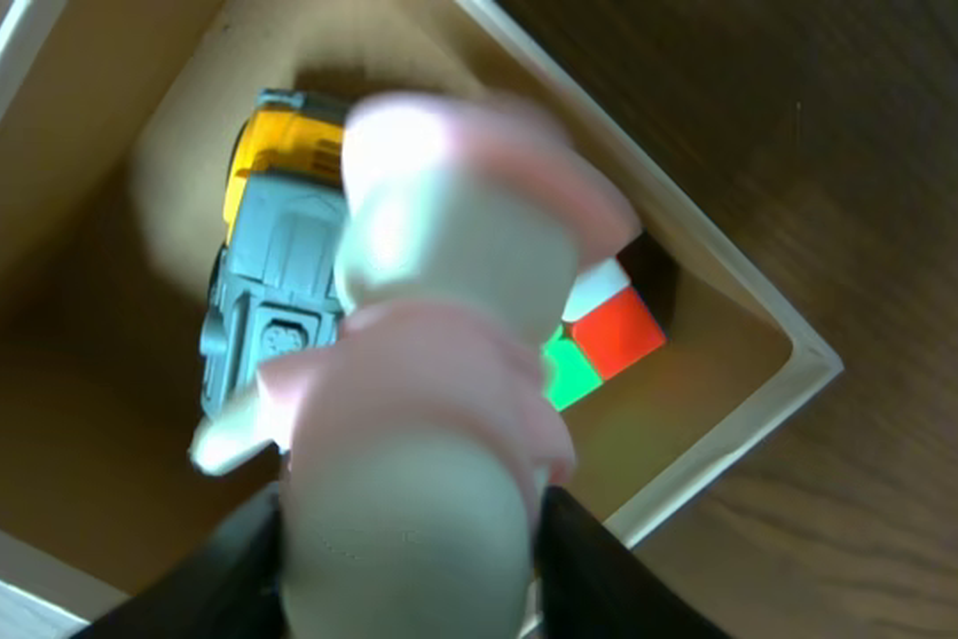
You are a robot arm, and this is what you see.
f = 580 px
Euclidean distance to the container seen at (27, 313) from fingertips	20.2 cm.
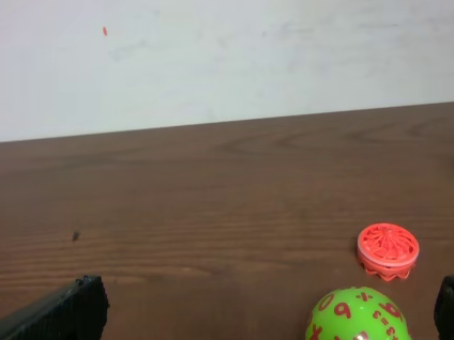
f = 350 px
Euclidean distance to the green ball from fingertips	12.8 cm.
